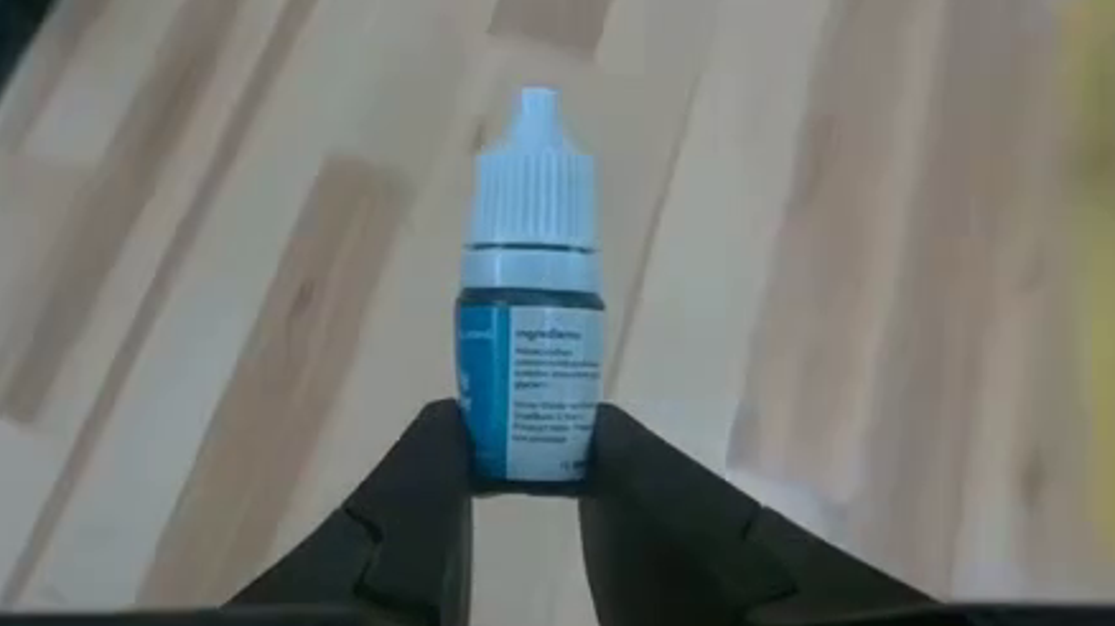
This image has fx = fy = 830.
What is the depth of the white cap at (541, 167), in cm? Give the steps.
Actual size ≈ 1.5 cm
Opposite edges: (477, 165), (594, 170)
Apparent size = sqrt((594 - 477)^2 + (170 - 165)^2) = 117 px
Distance = focal length * actual size / apparent size = 830 * 1.5 / 117 = 10.6 cm
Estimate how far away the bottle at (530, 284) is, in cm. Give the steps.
Actual size ≈ 4.9 cm
Opposite edges: (530, 90), (530, 482)
Apparent size = 482 - 90 = 392 px
Distance = focal length * actual size / apparent size = 830 * 4.9 / 392 = 10.4 cm
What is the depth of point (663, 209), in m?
0.320
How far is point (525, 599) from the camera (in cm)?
27.3
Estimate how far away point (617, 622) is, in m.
0.086
